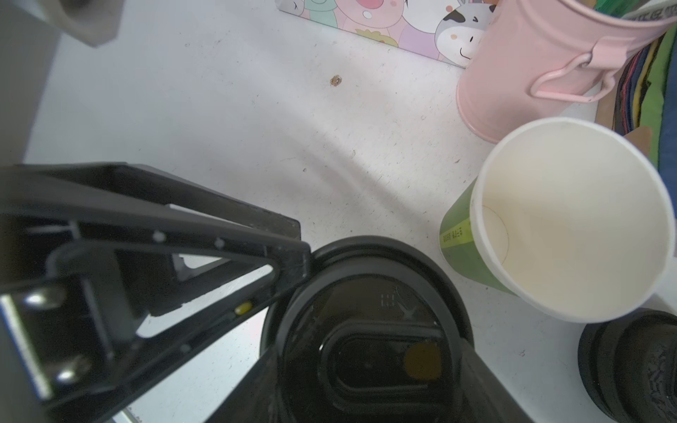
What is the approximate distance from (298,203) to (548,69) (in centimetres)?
19.5

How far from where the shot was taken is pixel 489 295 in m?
0.195

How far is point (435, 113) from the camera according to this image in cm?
22.3

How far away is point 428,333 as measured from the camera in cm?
8.2

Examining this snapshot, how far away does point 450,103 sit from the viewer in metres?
0.224

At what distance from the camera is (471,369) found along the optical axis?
77mm

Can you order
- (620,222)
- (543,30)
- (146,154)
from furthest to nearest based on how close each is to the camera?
1. (146,154)
2. (543,30)
3. (620,222)

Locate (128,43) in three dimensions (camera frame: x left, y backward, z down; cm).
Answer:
(22.6, -24.3, -16.7)

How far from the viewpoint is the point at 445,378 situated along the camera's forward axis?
0.263ft

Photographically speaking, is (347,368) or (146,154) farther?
(146,154)

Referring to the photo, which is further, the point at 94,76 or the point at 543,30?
the point at 94,76

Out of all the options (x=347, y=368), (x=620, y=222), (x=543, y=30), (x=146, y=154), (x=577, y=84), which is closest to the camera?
(x=347, y=368)

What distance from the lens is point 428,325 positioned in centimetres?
8.3

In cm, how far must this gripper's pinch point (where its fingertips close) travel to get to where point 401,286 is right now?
3.2

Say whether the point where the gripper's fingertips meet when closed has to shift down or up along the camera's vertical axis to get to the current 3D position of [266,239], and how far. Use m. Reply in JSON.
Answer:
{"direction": "up", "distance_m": 0.043}

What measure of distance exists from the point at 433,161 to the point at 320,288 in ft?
0.562

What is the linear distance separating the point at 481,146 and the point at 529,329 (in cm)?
14.9

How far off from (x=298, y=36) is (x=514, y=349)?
1.076 feet

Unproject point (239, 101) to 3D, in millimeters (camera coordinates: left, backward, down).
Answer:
(104, -229, -105)

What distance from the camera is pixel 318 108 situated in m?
0.225

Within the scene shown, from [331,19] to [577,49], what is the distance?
0.200 metres

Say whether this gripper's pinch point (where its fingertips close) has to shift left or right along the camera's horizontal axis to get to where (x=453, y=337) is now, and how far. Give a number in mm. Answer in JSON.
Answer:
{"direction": "right", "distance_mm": 32}

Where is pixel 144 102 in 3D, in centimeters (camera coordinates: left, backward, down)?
(19.9, -23.2, -10.6)

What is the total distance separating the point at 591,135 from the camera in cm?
10.6

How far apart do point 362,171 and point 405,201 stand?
0.046m

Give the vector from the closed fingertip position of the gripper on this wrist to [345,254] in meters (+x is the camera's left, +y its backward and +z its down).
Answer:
(0.006, -0.001, -0.037)
